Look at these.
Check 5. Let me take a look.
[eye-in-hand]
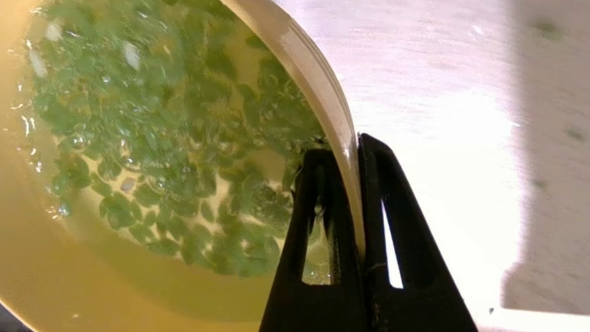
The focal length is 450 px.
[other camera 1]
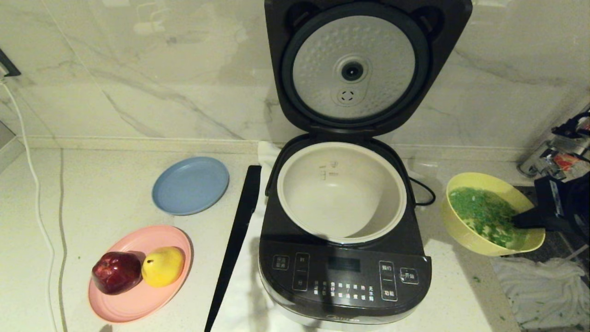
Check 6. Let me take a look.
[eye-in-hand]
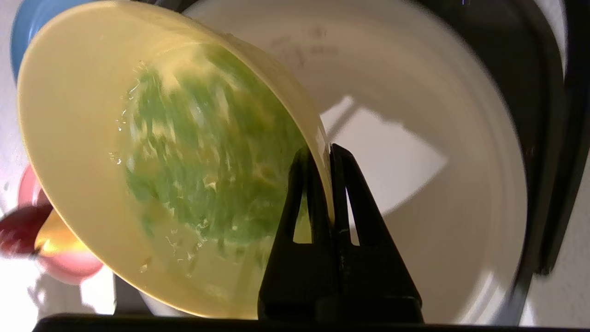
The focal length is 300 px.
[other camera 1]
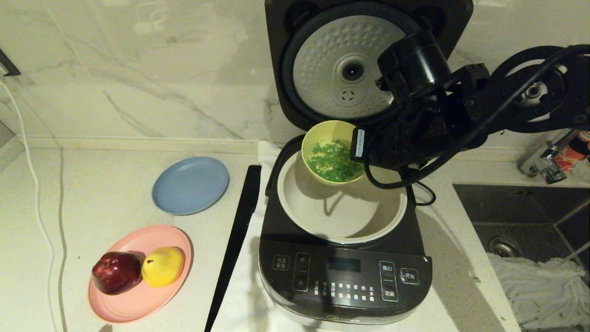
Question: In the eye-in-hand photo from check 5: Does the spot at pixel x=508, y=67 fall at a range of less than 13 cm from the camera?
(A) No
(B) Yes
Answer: (A) No

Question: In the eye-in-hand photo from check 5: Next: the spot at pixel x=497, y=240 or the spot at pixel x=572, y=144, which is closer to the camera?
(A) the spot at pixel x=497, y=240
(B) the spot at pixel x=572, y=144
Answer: (B) the spot at pixel x=572, y=144

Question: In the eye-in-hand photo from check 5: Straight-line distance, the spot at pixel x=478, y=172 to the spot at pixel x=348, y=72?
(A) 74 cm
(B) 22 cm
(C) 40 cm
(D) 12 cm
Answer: (D) 12 cm

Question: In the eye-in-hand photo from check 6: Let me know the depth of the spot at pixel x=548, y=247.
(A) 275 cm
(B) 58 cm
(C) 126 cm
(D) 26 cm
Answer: (D) 26 cm

